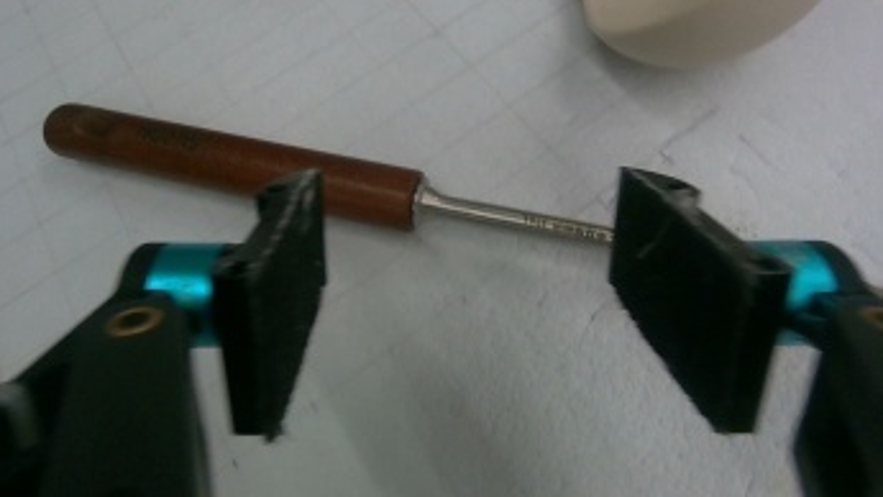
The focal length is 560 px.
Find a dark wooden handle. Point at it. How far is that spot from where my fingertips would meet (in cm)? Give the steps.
Where the fingertips would meet: at (456, 221), depth: about 11.2 cm
Dark wooden handle: at (229, 162), depth: about 16.0 cm
Ahead = object depth - fingertip depth = 16.0 - 11.2 = 4.8 cm
Right of the fingertips: about -6.2 cm
Down from the fingertips: about -1.4 cm
Straight-line distance = sqrt(ahead^2 + right^2 + down^2) = sqrt(4.8^2 + (-6.2)^2 + (-1.4)^2) = 8.0 cm
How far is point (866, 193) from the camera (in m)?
0.149
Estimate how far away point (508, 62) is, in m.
0.181
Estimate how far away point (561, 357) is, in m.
0.141
